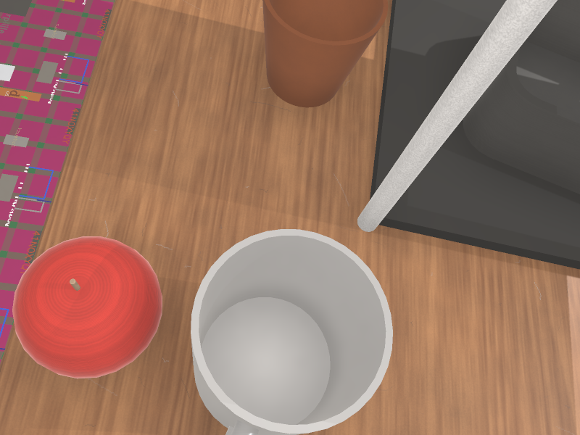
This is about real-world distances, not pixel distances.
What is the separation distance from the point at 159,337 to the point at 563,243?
269mm

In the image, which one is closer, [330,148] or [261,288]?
[261,288]

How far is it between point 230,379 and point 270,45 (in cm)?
20.7

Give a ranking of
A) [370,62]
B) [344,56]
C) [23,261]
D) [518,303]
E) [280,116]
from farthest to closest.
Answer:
1. [23,261]
2. [370,62]
3. [280,116]
4. [518,303]
5. [344,56]

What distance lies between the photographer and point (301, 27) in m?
0.381

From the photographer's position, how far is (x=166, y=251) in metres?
0.319

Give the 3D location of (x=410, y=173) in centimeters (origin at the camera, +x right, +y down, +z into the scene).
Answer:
(6.3, -2.3, 27.3)

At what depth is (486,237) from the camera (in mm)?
345

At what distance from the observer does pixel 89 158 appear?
1.103 feet

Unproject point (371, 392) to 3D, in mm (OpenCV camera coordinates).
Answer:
(31, 68, 202)

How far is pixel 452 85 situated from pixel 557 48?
0.851 ft

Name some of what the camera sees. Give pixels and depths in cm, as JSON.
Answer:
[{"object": "cup", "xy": [313, 60], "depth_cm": 32.0}]

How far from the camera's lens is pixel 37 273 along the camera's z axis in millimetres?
243

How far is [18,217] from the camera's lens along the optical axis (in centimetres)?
92.8

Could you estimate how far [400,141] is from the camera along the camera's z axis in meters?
0.365

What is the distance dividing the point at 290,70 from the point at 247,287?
14.6 cm

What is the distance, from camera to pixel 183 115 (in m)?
0.360

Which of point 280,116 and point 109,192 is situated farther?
point 280,116
